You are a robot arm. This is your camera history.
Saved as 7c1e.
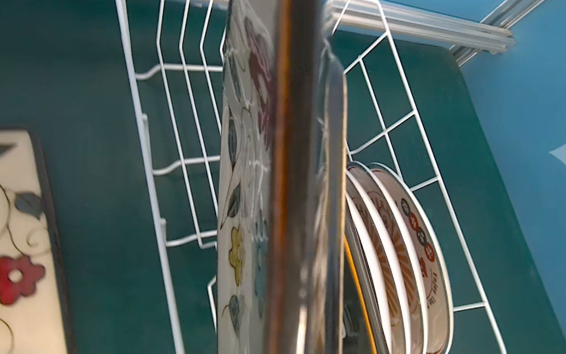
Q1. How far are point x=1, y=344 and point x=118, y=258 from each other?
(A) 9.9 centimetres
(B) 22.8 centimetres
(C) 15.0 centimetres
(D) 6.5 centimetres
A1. A

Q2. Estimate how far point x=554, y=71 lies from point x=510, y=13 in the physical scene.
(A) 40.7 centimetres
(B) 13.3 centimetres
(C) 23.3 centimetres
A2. B

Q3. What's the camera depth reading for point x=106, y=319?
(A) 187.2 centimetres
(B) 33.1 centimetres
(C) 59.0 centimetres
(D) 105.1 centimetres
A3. B

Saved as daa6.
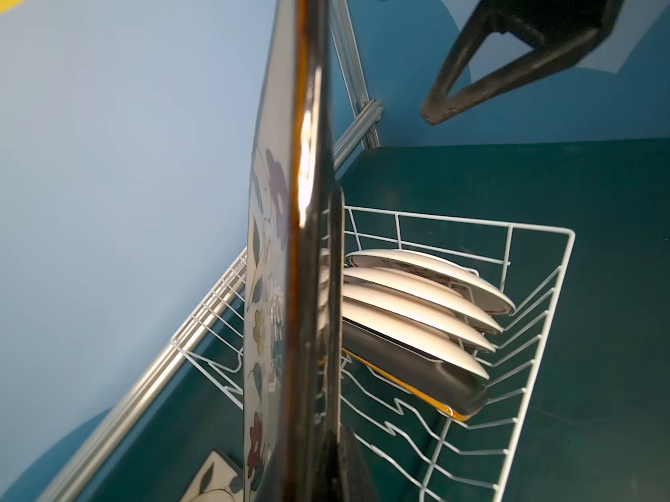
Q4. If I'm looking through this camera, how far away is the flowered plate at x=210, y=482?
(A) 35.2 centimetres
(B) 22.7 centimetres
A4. A

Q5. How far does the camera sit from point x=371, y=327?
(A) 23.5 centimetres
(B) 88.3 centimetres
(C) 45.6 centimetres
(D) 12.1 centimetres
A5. A

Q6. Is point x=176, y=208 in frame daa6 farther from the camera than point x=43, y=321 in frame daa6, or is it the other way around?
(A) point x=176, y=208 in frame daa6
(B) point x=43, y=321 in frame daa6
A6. A

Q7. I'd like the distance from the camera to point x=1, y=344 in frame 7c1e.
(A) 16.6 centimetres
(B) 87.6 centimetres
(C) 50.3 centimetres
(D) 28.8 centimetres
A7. D

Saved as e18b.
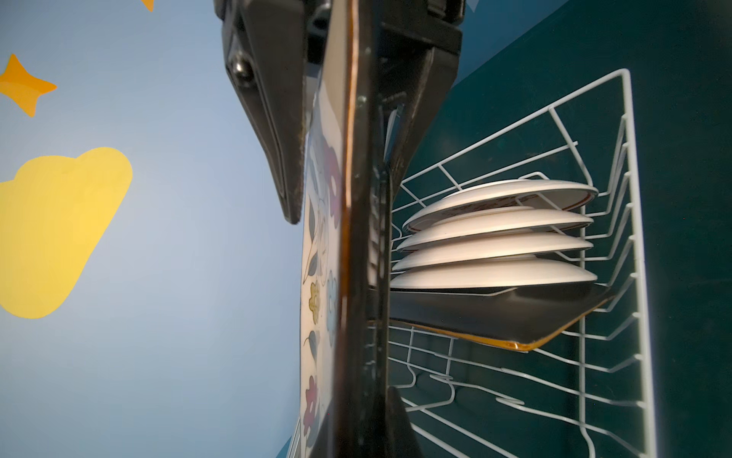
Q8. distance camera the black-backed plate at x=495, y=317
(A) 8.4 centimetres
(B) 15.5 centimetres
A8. B

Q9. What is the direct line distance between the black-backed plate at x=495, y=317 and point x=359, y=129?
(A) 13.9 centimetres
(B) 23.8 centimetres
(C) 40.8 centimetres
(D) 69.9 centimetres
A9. A

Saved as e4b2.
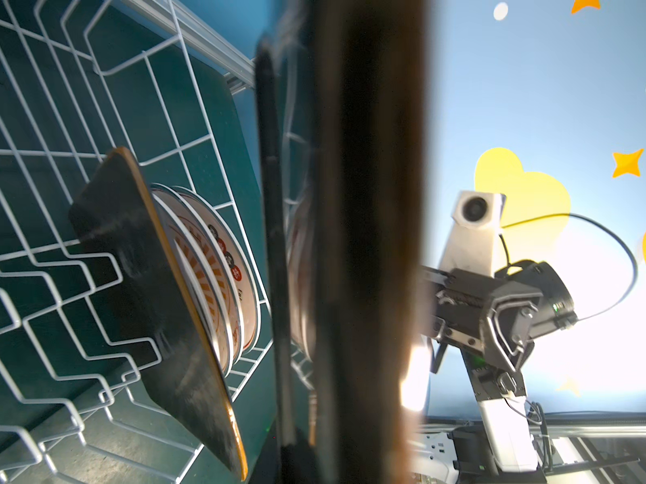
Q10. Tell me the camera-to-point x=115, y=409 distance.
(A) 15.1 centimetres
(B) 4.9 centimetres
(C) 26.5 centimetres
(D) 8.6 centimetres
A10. C

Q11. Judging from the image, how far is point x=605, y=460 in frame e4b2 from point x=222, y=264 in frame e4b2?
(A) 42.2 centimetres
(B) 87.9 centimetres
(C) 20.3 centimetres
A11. B

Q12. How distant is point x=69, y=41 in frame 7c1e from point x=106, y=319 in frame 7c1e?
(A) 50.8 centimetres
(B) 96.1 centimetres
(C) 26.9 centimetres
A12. C

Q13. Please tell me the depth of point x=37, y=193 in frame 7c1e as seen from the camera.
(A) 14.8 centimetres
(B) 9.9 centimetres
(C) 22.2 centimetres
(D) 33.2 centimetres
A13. D

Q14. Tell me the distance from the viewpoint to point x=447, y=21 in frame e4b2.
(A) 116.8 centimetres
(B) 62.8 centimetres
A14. B

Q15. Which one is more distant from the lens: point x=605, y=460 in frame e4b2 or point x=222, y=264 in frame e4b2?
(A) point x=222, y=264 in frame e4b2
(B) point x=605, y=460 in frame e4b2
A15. B

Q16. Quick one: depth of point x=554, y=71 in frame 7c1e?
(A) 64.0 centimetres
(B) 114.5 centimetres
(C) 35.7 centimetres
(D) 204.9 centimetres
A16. A

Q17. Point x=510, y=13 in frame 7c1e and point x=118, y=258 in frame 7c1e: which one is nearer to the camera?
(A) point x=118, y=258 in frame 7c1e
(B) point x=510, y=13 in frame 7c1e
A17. A

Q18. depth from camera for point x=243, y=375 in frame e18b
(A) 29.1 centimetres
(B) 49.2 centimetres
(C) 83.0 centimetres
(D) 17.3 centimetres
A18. B

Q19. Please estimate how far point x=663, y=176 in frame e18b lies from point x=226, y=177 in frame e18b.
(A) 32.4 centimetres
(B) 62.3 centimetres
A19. B

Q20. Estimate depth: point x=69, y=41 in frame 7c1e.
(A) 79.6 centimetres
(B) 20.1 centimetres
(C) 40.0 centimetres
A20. C

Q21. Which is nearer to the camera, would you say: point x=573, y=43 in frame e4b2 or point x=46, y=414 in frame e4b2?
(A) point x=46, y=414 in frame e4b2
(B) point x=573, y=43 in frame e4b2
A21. A

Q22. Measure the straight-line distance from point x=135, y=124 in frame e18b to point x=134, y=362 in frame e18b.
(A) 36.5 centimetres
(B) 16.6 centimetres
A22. A

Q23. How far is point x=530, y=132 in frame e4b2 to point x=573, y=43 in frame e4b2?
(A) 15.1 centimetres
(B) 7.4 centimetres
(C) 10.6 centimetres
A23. A

